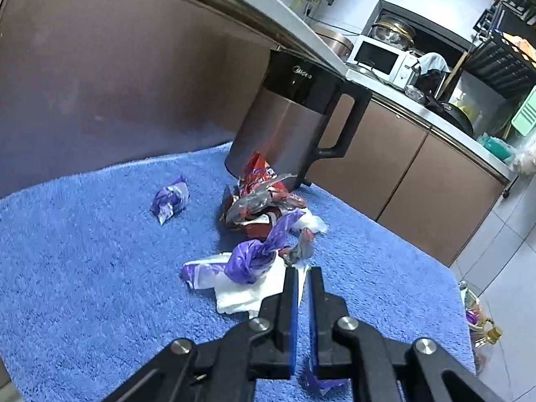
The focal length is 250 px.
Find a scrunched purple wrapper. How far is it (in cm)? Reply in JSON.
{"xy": [252, 258], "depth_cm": 20.5}
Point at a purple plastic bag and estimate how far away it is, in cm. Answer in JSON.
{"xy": [171, 198], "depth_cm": 26.7}
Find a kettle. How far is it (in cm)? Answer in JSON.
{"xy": [286, 120], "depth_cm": 39.4}
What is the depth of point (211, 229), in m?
0.29
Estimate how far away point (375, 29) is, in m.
1.32
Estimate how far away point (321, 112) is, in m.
0.41
